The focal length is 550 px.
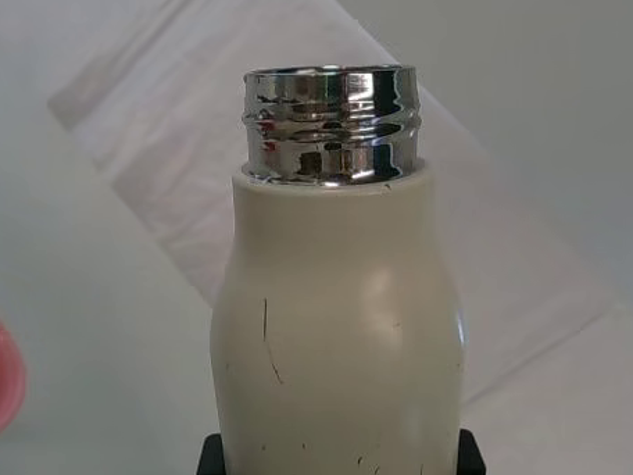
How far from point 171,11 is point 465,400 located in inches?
21.35

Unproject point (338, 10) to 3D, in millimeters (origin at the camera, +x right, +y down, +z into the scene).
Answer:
(23, -244, 603)

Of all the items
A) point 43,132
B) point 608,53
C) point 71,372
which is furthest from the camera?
point 608,53

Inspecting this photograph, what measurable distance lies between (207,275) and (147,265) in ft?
0.373

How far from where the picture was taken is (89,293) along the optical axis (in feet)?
1.304

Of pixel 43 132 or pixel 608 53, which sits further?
pixel 608 53

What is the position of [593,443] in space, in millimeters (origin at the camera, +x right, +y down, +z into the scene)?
(263, 196, 503)

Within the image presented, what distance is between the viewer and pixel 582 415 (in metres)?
0.507

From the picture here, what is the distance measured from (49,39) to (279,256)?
0.704 m

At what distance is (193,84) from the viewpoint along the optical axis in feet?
2.095

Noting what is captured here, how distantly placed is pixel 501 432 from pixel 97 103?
58.6 centimetres

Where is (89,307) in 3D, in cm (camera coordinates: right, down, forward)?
(-16.1, 5.0, 38.5)

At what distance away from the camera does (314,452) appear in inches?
4.79

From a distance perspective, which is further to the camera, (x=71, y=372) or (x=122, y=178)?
(x=122, y=178)

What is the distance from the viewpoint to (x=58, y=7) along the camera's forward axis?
0.689 metres

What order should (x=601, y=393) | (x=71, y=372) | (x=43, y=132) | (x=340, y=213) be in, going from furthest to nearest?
(x=43, y=132)
(x=601, y=393)
(x=71, y=372)
(x=340, y=213)

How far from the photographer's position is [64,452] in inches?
10.55

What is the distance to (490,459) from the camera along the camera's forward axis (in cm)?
52.3

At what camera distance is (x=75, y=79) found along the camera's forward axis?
0.678 meters

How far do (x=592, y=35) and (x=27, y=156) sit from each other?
593 mm

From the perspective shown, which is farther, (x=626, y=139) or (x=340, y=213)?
(x=626, y=139)

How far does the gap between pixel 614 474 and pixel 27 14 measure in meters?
0.842

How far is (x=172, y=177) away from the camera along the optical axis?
2.093 ft
